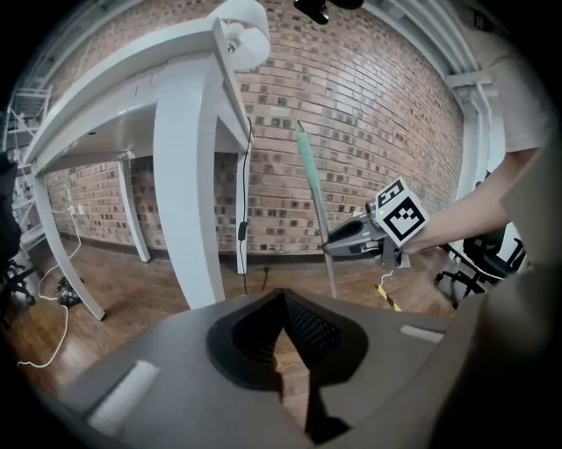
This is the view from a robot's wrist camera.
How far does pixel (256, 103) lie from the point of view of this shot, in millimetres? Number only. 521
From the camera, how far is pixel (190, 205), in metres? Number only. 0.115
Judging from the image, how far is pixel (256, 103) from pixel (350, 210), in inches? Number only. 33.6
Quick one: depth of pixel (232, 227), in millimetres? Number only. 759
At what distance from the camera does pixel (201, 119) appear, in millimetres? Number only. 92
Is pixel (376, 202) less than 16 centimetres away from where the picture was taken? Nope.
